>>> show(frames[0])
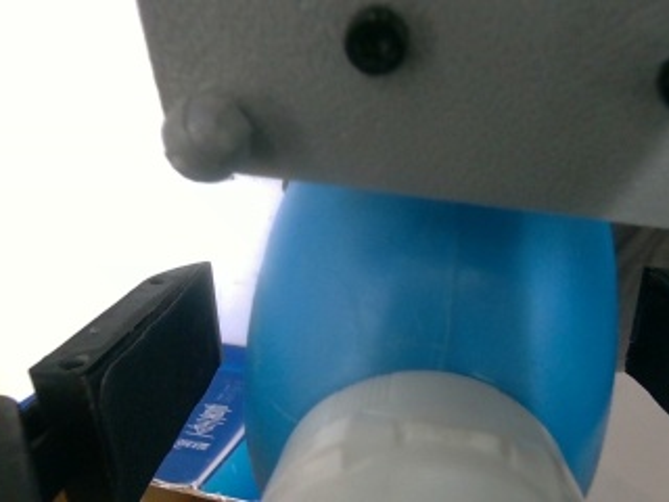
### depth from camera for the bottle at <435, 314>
6.5 cm

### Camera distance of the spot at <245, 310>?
40.3 cm

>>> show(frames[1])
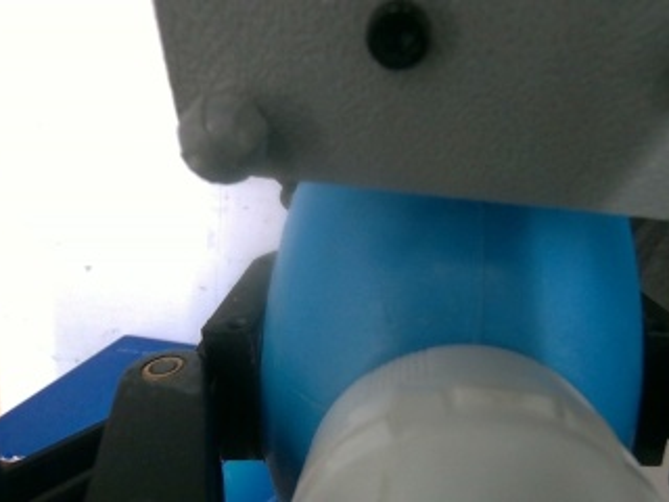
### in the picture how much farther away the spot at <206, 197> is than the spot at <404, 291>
31.1 cm

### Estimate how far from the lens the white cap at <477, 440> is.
4.7 cm

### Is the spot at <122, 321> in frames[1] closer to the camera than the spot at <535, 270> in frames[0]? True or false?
false

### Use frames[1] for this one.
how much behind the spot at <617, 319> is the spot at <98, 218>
33.1 cm

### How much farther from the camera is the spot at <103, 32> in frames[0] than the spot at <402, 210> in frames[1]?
29.2 cm

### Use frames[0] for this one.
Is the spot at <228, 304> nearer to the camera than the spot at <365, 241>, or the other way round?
the spot at <365, 241>

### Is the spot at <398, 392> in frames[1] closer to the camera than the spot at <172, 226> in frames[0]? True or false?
true

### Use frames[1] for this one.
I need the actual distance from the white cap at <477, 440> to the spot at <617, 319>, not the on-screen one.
3.7 cm

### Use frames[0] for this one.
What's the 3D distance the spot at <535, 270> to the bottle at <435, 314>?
1.7 cm

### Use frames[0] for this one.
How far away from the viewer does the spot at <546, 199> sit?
4.6 cm

